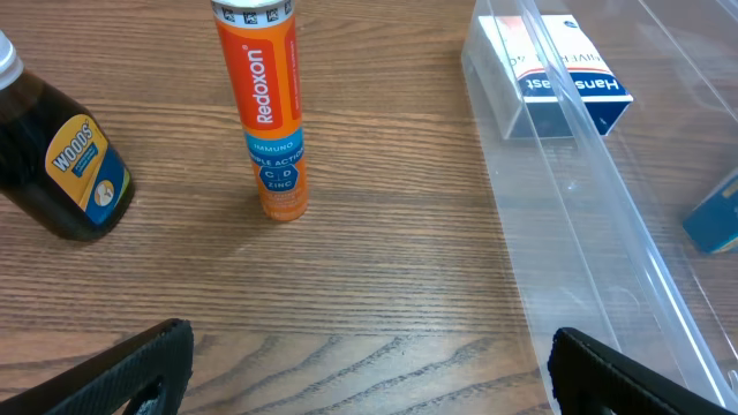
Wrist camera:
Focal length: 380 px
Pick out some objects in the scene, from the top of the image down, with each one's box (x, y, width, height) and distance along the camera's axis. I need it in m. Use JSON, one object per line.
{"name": "orange Redoxon tube", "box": [212, 0, 96, 221], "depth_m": 0.125}
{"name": "brown medicine bottle", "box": [0, 31, 134, 210], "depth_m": 0.165}

